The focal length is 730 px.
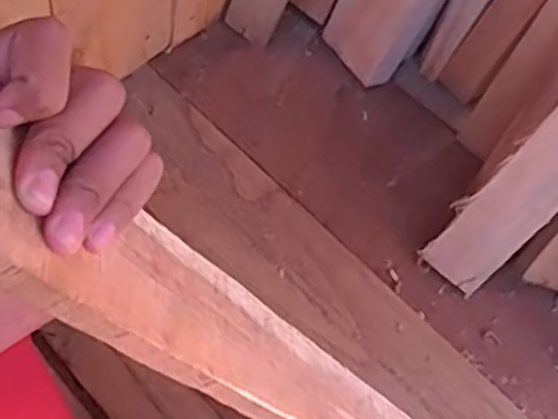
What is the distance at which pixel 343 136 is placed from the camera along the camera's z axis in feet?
2.577

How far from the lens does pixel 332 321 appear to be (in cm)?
68.0

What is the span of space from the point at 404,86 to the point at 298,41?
0.129 metres

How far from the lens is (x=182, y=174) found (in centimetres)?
71.0

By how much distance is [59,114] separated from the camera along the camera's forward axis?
0.245m

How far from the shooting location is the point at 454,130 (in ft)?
2.653

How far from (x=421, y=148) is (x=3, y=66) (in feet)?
1.989

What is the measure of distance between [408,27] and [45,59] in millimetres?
588

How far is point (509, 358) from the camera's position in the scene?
0.693 metres

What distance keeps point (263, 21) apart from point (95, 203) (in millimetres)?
594

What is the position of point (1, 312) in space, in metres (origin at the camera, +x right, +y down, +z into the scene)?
(-0.099, 0.037, 0.254)

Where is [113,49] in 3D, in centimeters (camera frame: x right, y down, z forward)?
(-16.7, -16.2, 71.2)

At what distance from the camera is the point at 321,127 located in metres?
0.786

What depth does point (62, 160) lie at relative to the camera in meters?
0.251

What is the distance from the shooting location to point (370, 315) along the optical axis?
68.8cm

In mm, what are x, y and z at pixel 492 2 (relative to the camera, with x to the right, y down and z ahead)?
(212, -210, 758)

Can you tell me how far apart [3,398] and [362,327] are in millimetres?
332
